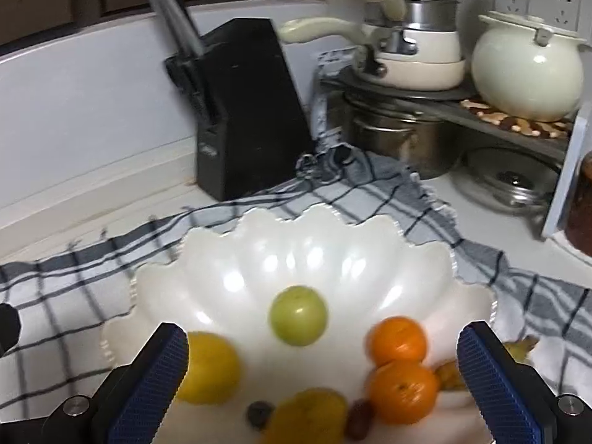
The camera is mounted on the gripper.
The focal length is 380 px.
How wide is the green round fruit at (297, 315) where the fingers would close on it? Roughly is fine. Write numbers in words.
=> Forty-seven millimetres
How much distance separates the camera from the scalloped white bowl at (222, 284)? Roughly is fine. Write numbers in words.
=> Three hundred thirty-two millimetres
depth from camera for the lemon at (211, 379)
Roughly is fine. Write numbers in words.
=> Two hundred twenty-nine millimetres
